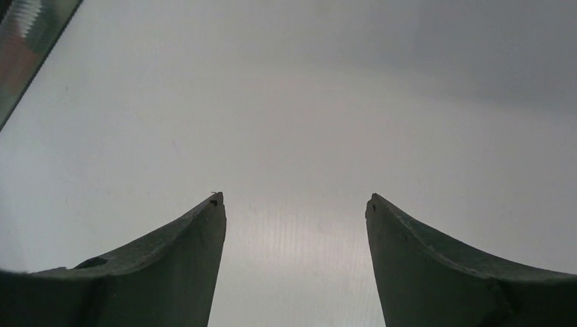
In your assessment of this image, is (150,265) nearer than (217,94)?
Yes

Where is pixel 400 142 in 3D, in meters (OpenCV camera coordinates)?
(0.074, -0.014, 0.212)

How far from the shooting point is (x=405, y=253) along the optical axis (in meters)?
0.094

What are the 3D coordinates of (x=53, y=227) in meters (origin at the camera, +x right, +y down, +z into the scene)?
(-0.269, 0.074, 0.376)

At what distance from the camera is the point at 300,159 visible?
0.791 feet

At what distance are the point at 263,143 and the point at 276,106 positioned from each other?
0.101 feet

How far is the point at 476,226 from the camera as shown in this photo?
0.671 feet

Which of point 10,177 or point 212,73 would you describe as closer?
point 212,73

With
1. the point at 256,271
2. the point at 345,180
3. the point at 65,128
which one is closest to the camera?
the point at 345,180

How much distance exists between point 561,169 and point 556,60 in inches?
2.44

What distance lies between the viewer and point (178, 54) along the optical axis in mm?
262

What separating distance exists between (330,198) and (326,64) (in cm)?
9.6

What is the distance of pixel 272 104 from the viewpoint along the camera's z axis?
0.788ft

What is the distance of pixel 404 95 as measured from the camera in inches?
8.05

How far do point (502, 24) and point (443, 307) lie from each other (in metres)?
0.176

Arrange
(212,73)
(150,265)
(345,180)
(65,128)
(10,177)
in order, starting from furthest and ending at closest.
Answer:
1. (10,177)
2. (65,128)
3. (212,73)
4. (345,180)
5. (150,265)

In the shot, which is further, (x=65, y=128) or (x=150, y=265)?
(x=65, y=128)

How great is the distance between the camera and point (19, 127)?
35.9 centimetres

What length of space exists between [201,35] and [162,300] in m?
0.218

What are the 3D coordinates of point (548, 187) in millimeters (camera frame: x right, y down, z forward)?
(155, 15, 185)

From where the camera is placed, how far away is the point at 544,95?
176mm

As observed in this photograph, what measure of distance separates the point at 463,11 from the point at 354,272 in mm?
190

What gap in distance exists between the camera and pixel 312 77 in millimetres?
224
